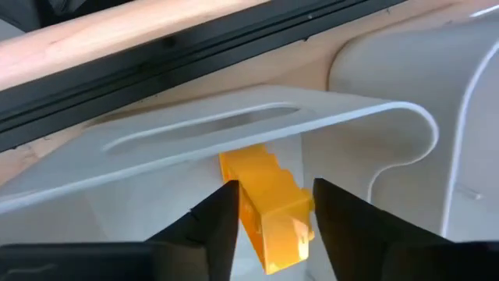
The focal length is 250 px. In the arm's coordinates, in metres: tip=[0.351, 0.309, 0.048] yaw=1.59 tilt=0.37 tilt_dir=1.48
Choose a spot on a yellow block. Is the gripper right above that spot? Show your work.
Yellow block: pixel (265, 198)
Spot straight below the gripper: (274, 187)
Error right in the image ≈ -0.009 m
Error up in the image ≈ 0.002 m
Image right, in the arm's axes = (cos(yaw), sin(yaw)) = (cos(1.59), sin(1.59)) = (-0.019, 1.000)
Image up, in the arm's axes = (-sin(yaw), cos(yaw)) = (-1.000, -0.019)
Move = error right × image right + error up × image up = -0.009 × (-0.019, 1.000) + 0.002 × (-1.000, -0.019) = (-0.002, -0.009) m
Target = tip + move = (0.351, 0.309) + (-0.002, -0.009) = (0.349, 0.300) m
Length of the move = √((-0.002)² + (-0.009)²) = 0.009 m
Lined up (within 0.02 m)? 0.009 < 0.02, so yes
